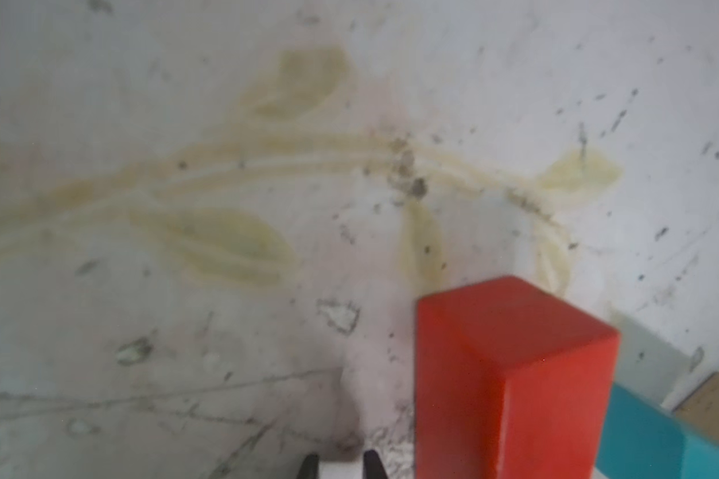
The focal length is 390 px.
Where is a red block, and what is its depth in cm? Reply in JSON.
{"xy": [512, 355], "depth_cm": 7.1}
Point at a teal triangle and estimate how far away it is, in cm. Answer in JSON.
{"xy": [711, 470], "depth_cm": 10.9}
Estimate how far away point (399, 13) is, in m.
0.071
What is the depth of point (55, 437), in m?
0.072
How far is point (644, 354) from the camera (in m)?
0.134
